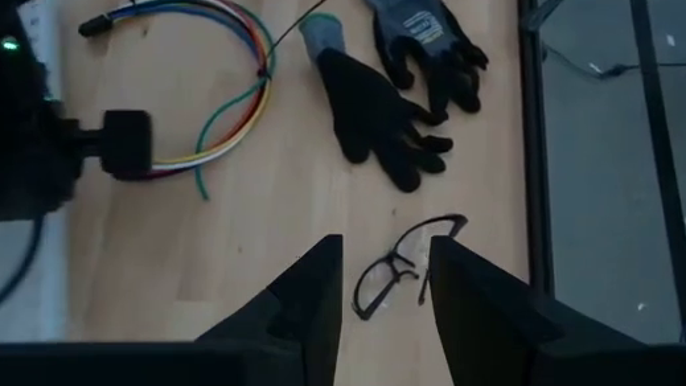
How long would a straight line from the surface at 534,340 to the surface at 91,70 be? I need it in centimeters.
56.3cm
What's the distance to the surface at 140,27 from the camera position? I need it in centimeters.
51.4cm
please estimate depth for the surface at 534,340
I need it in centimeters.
5.9cm
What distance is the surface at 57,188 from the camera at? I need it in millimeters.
309mm
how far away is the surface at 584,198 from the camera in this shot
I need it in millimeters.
1458mm
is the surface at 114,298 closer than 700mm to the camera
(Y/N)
Y
